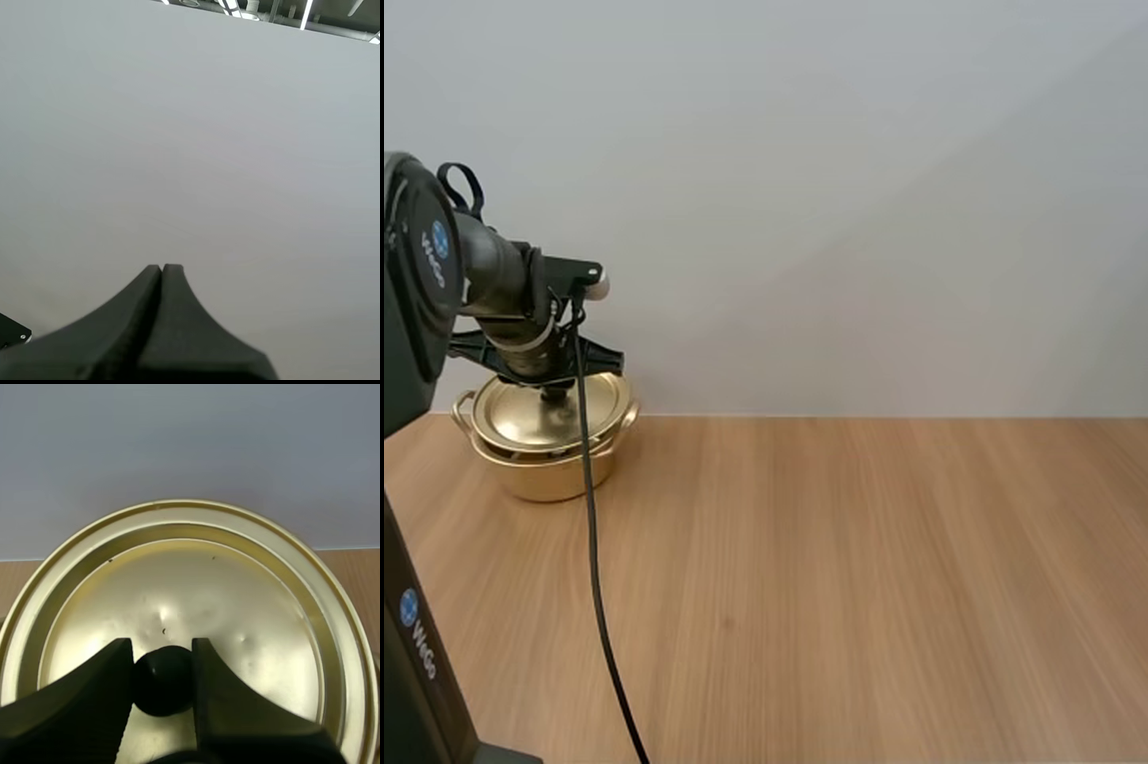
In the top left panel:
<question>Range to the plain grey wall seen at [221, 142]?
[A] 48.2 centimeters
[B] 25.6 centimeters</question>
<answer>A</answer>
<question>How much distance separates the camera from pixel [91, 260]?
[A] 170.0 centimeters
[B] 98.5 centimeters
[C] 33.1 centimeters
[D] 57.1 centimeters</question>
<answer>D</answer>
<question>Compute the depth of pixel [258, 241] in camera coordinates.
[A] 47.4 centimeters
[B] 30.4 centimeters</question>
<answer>A</answer>
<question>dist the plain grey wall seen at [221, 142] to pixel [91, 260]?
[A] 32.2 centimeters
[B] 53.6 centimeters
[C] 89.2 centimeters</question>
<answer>A</answer>
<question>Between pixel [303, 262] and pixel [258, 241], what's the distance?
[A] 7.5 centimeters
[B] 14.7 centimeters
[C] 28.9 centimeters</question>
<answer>A</answer>
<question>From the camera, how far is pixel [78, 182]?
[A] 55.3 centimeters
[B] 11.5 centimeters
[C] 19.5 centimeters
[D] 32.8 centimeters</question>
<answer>A</answer>
